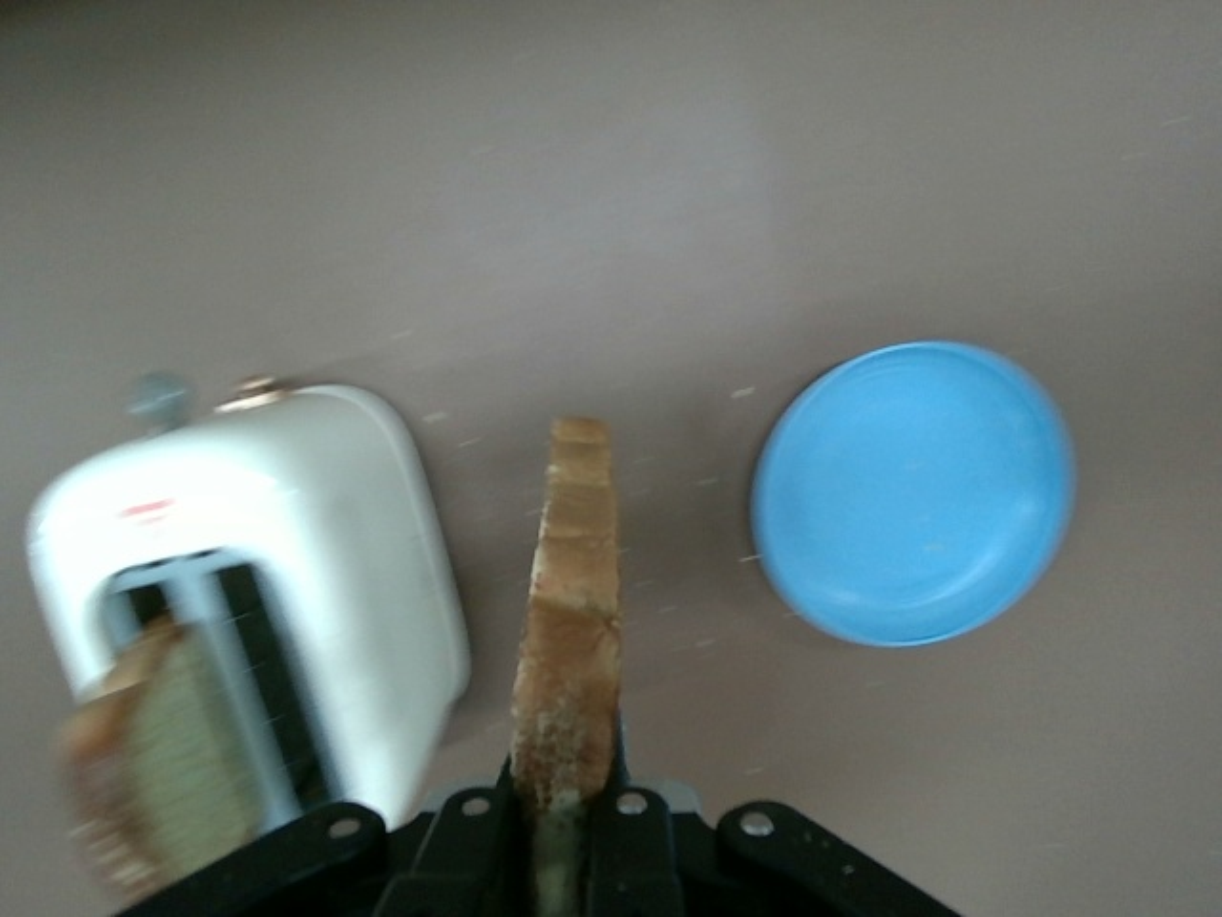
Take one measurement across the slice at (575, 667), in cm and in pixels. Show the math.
Actual size ≈ 1.8 cm
Opposite edges: (517, 665), (618, 669)
Size in pixels = √((618 − 517)² + (669 − 665)²) = 101 px
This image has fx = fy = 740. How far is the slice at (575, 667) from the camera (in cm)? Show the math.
Distance from the camera = focal length × actual size / size in pixels = 740 × 1.8 / 101 = 13.2 cm
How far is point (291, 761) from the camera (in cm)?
35.4
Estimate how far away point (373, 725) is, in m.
0.34
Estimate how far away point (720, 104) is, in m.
0.43
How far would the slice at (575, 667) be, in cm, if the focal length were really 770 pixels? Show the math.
Distance from the camera = focal length × actual size / size in pixels = 770 × 1.8 / 101 = 13.7 cm
